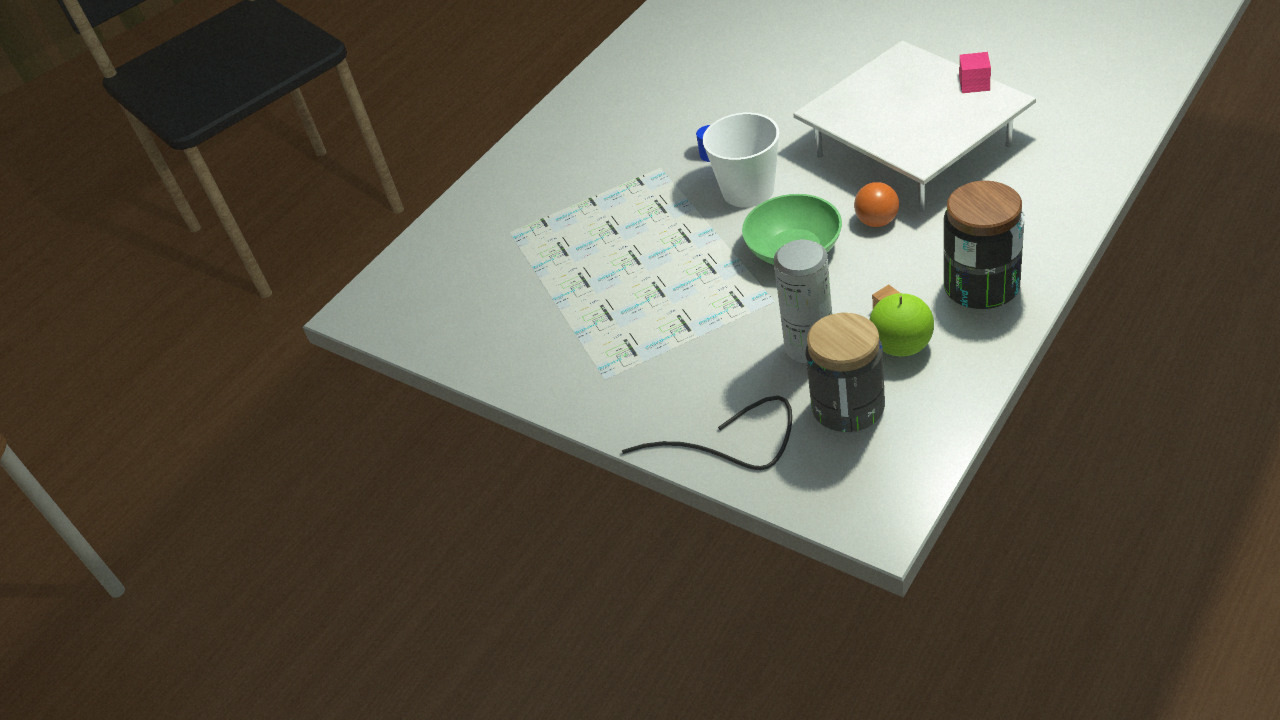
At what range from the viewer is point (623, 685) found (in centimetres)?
208.7

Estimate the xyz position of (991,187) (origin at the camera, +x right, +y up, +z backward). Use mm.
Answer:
(360, 176, -1292)

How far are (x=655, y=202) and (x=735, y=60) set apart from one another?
0.307 meters

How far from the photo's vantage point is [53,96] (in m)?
3.770

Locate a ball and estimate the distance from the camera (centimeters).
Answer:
(876,204), 142.0 centimeters

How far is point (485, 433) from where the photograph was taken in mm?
2530

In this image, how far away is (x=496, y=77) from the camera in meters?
3.429

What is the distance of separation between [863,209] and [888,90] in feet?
0.611

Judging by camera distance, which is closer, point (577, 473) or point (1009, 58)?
point (1009, 58)

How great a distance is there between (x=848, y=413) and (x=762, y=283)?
0.815 ft

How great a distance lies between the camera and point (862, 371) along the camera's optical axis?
3.909 feet

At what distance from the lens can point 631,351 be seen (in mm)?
1384

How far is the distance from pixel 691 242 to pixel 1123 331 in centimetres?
128.3

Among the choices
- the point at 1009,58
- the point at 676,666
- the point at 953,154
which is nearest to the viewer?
the point at 953,154

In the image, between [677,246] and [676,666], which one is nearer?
[677,246]

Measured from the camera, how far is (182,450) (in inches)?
104.02

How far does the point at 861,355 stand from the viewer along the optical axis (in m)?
1.181

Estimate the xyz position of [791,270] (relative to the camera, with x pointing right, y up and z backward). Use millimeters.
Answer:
(148, 87, -1234)
